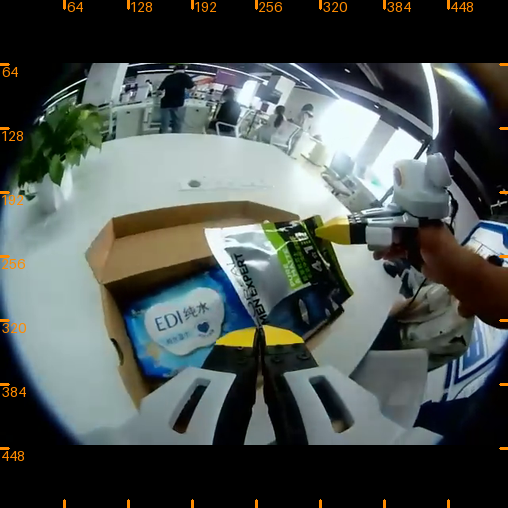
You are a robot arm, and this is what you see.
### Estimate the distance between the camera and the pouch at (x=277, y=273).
roughly 150 mm

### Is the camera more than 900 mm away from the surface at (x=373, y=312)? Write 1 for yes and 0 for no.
0

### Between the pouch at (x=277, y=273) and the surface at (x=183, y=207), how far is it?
roughly 242 mm

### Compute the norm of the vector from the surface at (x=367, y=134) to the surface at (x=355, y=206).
roughly 3190 mm

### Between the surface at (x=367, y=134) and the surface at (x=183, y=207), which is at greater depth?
the surface at (x=367, y=134)

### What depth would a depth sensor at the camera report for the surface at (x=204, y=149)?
roughly 611 mm

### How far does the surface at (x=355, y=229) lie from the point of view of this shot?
roughly 166 mm

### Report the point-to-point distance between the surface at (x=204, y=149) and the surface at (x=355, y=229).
roughly 714 mm

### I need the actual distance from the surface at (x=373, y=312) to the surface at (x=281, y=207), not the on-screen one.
roughly 418 mm

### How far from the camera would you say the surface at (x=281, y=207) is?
roughly 499 mm

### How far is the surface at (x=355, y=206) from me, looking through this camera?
roughly 2330 mm

